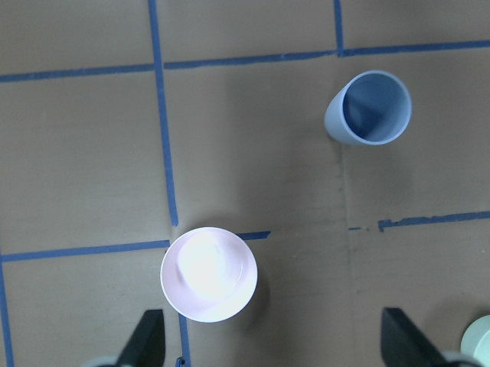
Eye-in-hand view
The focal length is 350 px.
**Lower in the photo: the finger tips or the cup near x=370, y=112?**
the finger tips

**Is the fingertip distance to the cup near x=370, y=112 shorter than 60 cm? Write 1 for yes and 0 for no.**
1

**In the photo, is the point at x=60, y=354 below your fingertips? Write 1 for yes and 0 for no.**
1

